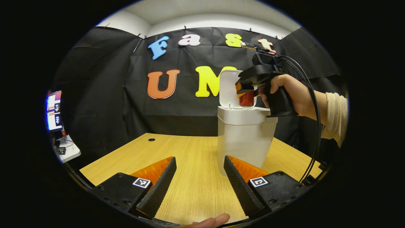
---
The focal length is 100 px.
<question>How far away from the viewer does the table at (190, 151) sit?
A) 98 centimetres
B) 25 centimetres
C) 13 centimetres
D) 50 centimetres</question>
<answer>D) 50 centimetres</answer>
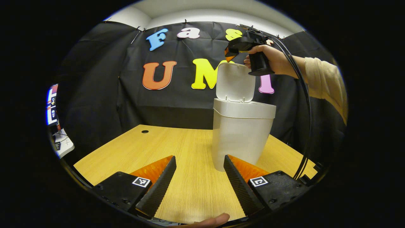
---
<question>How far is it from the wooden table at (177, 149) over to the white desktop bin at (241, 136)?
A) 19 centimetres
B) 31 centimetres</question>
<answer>B) 31 centimetres</answer>
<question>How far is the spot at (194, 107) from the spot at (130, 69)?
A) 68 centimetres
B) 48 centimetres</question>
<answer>A) 68 centimetres</answer>
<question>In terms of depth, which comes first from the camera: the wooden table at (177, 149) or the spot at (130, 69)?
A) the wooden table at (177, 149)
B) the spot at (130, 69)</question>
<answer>A) the wooden table at (177, 149)</answer>
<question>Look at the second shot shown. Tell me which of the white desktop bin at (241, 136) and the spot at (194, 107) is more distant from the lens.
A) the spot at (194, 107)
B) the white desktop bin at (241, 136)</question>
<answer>A) the spot at (194, 107)</answer>
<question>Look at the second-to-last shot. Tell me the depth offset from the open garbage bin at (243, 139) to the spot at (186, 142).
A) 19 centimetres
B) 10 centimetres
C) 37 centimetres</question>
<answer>C) 37 centimetres</answer>
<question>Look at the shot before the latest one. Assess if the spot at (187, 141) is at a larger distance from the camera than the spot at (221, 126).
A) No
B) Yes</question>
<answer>B) Yes</answer>
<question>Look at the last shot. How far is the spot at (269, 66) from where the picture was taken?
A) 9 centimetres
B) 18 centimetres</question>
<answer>B) 18 centimetres</answer>
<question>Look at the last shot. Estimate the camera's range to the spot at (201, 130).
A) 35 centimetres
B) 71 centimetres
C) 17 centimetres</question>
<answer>B) 71 centimetres</answer>
